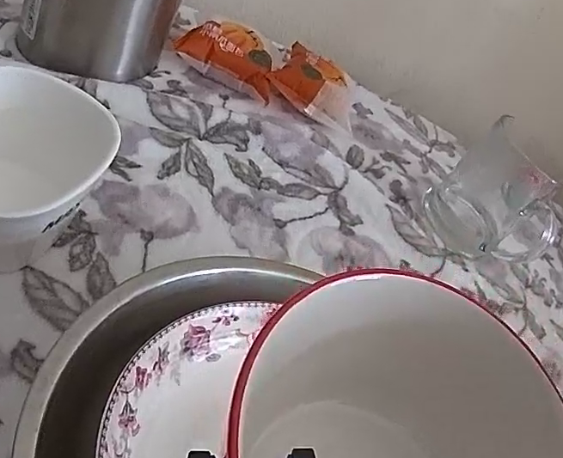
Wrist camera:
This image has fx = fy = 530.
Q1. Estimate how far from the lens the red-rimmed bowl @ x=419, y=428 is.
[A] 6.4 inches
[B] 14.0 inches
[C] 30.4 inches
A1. [A] 6.4 inches

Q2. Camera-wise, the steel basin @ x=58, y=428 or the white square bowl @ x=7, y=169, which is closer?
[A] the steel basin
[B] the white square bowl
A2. [A] the steel basin

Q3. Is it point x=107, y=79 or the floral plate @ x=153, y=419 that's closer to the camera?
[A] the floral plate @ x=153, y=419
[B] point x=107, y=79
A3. [A] the floral plate @ x=153, y=419

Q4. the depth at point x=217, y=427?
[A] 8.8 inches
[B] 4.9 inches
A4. [A] 8.8 inches

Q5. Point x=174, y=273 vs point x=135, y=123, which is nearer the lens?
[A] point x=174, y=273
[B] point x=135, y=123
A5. [A] point x=174, y=273

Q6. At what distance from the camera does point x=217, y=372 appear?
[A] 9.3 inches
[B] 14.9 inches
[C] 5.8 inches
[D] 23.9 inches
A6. [A] 9.3 inches

